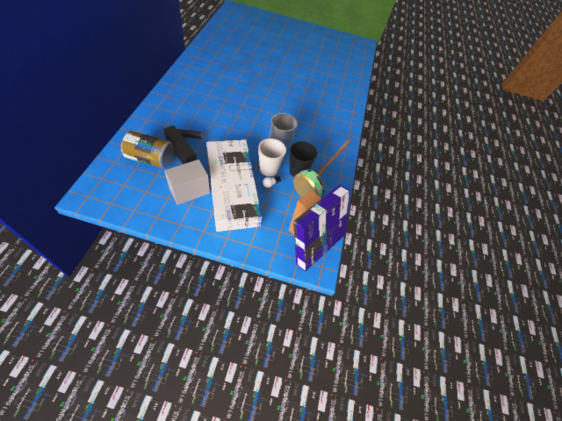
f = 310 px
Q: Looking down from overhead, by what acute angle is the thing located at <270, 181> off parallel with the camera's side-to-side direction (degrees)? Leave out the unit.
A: 25
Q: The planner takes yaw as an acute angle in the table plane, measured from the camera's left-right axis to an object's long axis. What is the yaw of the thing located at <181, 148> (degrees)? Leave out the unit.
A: 53
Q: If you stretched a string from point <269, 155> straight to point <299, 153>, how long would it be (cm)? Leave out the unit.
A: 8.6
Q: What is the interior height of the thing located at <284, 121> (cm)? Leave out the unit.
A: 9.8
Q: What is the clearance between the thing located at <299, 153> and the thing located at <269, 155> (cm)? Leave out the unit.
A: 1.0
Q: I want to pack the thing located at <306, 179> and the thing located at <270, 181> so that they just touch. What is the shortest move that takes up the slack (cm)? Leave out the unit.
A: 3.6
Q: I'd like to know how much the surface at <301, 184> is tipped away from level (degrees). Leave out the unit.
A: 90
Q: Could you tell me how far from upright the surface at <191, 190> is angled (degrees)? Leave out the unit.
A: 0
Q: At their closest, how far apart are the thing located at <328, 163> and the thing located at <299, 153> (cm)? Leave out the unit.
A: 2.1
